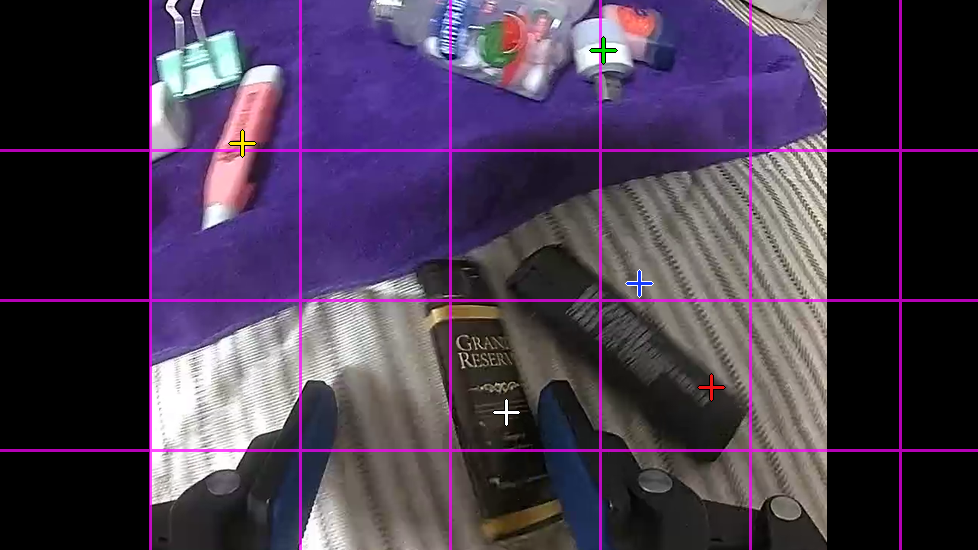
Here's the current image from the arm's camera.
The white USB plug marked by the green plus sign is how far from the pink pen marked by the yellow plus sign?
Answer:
Straight-line distance, the pink pen marked by the yellow plus sign to the white USB plug marked by the green plus sign: 13.9 cm.
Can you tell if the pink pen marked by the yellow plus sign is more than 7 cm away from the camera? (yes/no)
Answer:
Yes.
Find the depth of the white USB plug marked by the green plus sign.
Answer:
Seen from the camera, the white USB plug marked by the green plus sign lies at a depth of 16.1 cm.
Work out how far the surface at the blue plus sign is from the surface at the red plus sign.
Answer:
Going straight from the surface at the blue plus sign to the surface at the red plus sign covers 4.1 cm.
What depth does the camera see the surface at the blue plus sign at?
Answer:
The surface at the blue plus sign has a depth from the camera of 14.2 cm.
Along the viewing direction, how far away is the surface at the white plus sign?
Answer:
The surface at the white plus sign lies at roughly 11.2 cm from the camera.
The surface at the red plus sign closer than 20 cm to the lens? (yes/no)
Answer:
Yes.
